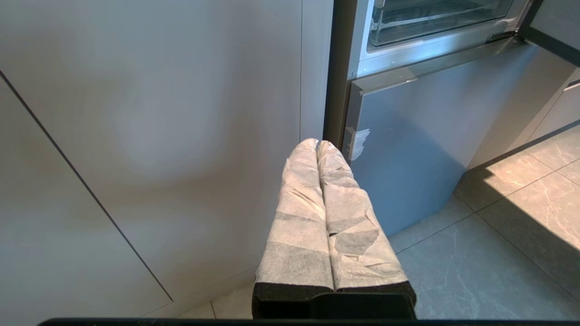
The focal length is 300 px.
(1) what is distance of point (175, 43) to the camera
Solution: About 47.3 centimetres from the camera.
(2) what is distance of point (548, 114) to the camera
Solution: Around 142.8 centimetres.
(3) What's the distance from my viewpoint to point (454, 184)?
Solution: 121.5 centimetres or so.
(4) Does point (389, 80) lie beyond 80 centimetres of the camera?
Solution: no
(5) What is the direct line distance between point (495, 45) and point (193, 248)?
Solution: ~99.6 centimetres
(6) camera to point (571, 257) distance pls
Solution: It's roughly 123.6 centimetres from the lens.
